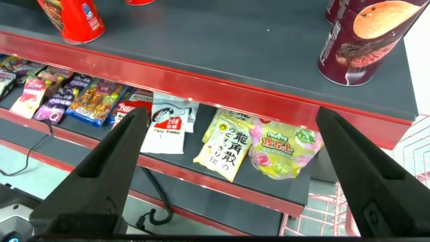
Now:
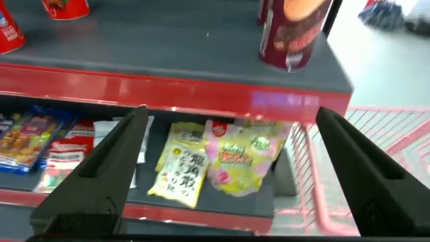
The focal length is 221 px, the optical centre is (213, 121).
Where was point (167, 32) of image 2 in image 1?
[227, 24]
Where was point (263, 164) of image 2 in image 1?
[304, 156]
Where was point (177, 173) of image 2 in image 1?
[221, 148]
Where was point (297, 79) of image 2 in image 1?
[353, 96]
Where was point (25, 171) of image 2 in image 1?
[99, 124]
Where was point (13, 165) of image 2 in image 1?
[91, 118]
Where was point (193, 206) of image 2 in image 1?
[232, 179]
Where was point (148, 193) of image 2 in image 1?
[193, 160]
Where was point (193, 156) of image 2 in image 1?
[238, 133]
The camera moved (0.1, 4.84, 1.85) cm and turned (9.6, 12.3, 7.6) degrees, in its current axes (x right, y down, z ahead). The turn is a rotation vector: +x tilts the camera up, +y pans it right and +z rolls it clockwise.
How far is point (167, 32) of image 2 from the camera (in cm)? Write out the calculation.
In image 1: (227, 24)
Lens distortion: small
Without the rotation = (227, 24) rotated by (-9.6, -12.3, -7.6) degrees = (170, 67)
Parallax in y = 67 − 32 = 35 px
Pixels from centre = 67 − 121 = -54 px
Depth = (focal length × move down − pixels from centre × move ahead) / parallax = (221 × 4.84 − (-54) × 1.85) / 35 = (1069.64 − (-99.9)) / 35 = 1169.54 / 35 = 33.4 cm
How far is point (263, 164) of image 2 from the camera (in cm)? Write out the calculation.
In image 1: (304, 156)
Lens distortion: small
Without the rotation = (304, 156) rotated by (-9.6, -12.3, -7.6) degrees = (261, 183)
Parallax in y = 183 − 164 = 19 px
Pixels from centre = 183 − 121 = 62 px
Depth = (focal length × move down − pixels from centre × move ahead) / parallax = (221 × 4.84 − 62 × 1.85) / 19 = (1069.64 − 114.7) / 19 = 954.94 / 19 = 50.3 cm
